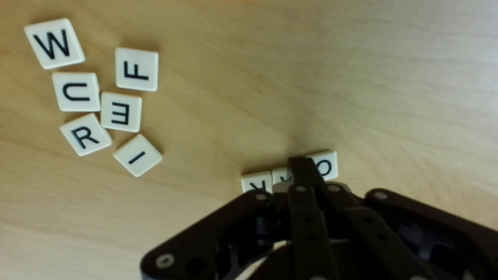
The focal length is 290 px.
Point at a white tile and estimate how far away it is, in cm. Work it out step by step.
Position in the image: (52, 38)
Edges: (32, 48), (77, 39)
Span in pixels = √((77 - 32)² + (48 - 39)²) = 46 px
True span ≈ 1.9 cm
Depth = focal length × true span / span in pixels = 290 × 1.9 / 46 = 12.0 cm
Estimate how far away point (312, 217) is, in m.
0.100
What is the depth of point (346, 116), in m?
0.166
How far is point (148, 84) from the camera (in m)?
0.139
